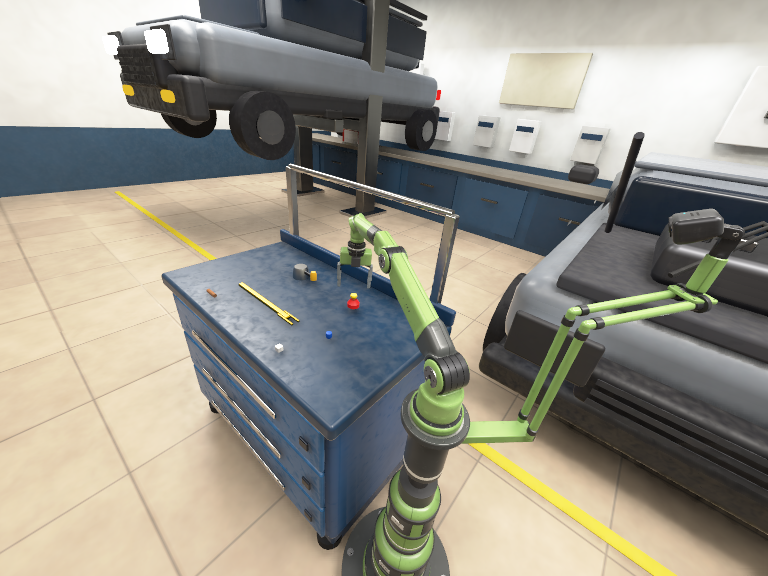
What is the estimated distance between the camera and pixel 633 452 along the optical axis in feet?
4.603

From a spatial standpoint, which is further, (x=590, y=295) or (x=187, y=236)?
(x=187, y=236)

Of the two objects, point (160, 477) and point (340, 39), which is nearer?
point (160, 477)

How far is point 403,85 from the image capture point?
4.691m

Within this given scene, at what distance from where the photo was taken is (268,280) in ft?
4.603

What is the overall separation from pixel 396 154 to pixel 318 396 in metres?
4.999

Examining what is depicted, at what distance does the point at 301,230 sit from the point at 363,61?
2335 millimetres

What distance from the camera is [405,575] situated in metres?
1.015

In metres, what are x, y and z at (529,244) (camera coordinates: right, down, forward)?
(2.026, -0.606, 4.355)

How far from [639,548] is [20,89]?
24.968 ft

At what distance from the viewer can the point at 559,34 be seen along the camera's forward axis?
183.47 inches

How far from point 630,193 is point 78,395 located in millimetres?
3768

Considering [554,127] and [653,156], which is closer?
[653,156]

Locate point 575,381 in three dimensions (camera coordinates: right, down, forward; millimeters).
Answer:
(865, 422, 1413)

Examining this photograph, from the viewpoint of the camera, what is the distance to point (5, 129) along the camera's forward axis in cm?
419.2

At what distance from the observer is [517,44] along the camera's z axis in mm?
5028

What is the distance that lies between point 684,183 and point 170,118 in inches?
212.08

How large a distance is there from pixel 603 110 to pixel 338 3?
3.963 m

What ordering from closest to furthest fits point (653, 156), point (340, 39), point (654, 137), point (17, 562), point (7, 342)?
1. point (17, 562)
2. point (7, 342)
3. point (653, 156)
4. point (340, 39)
5. point (654, 137)

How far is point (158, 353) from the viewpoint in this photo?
6.955ft

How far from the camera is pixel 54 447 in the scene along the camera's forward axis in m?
1.528

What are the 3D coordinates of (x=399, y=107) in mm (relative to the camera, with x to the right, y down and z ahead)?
(242, -2815, 4878)

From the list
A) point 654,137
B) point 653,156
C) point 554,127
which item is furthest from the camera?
point 554,127
